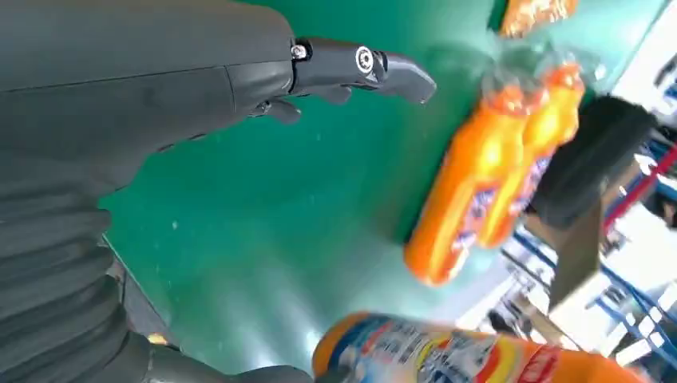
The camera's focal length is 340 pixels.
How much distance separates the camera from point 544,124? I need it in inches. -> The camera is 14.7 inches from point 544,124.
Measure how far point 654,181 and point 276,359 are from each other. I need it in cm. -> 236.1 centimetres or so.
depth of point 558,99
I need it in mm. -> Roughly 362 millimetres from the viewpoint.
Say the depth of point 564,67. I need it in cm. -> The camera is 35.7 centimetres from point 564,67.
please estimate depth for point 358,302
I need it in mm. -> It's about 496 millimetres away.
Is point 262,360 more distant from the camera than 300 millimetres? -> yes
